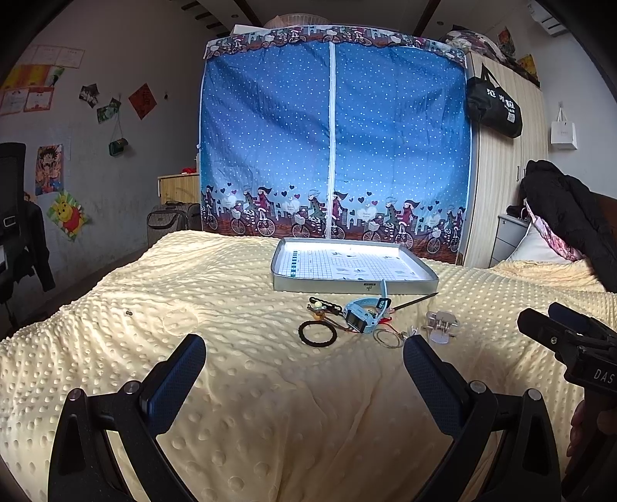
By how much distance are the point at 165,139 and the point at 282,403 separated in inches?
116.34

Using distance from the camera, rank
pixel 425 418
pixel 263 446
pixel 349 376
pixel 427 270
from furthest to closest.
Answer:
pixel 427 270
pixel 349 376
pixel 425 418
pixel 263 446

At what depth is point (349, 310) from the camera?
0.356 metres

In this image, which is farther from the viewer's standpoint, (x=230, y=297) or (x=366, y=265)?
(x=366, y=265)

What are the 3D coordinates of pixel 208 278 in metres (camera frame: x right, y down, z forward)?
(-0.176, 0.017, 0.411)

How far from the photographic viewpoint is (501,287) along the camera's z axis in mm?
427

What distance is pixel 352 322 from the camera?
0.356m

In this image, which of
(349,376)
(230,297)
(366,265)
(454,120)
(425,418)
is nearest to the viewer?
(425,418)

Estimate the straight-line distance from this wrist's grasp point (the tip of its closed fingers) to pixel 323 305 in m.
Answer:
0.259

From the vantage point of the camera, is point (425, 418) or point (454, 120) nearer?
point (425, 418)

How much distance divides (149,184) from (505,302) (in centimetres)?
287.2

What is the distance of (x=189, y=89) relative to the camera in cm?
216.0

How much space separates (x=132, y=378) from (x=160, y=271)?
1.285 ft

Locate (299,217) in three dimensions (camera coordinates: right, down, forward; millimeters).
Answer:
(-26, -264, 1193)

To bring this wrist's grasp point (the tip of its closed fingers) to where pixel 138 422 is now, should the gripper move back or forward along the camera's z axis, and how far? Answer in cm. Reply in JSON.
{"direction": "back", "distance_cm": 8.5}

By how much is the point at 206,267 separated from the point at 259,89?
1074mm

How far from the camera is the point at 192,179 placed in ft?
4.653

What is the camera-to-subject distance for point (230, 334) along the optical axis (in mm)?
284

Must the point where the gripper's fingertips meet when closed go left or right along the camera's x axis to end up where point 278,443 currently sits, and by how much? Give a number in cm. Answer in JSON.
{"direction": "left", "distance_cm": 1.9}

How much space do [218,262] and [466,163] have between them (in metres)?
1.289

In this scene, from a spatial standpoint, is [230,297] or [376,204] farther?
[376,204]

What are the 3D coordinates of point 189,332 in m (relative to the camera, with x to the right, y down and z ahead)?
(-0.155, 0.085, 0.286)

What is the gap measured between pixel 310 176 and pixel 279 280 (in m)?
0.829

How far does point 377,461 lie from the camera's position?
13.2cm

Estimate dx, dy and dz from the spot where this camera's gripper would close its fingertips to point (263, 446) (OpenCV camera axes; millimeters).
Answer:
(-29, 93, 3)

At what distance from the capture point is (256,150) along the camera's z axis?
43.74 inches

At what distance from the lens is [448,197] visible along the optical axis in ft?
3.412
